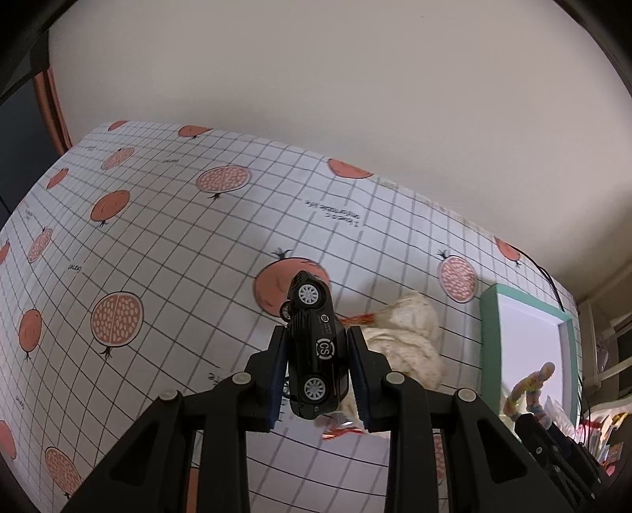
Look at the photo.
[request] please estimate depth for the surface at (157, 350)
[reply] 17.2 centimeters, roughly.
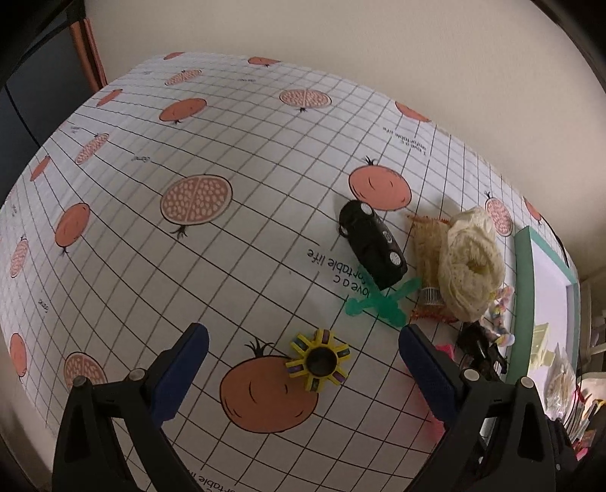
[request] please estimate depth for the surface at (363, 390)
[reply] 15.2 centimeters, roughly.
